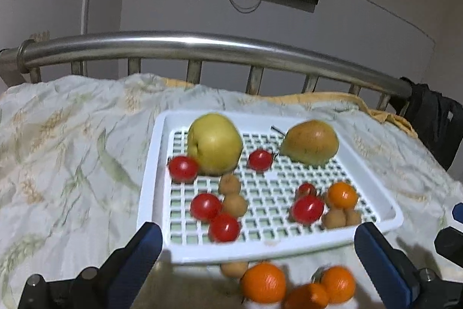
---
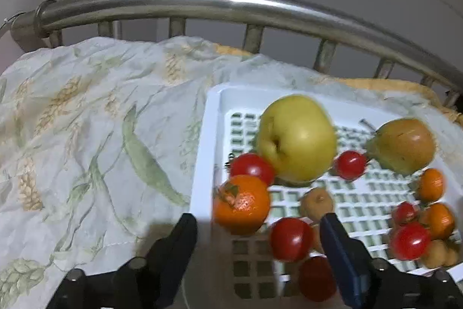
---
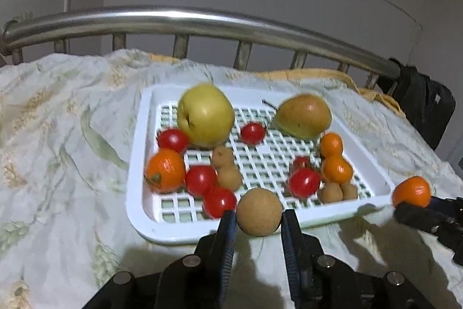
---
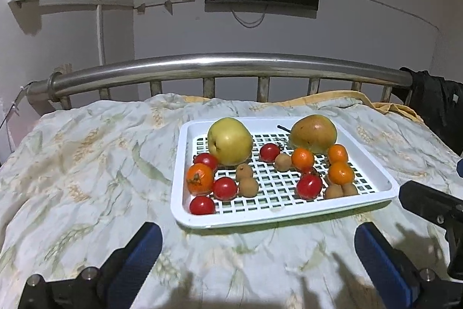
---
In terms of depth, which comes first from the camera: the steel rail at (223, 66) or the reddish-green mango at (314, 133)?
the reddish-green mango
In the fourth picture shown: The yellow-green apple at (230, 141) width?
~6.2 cm
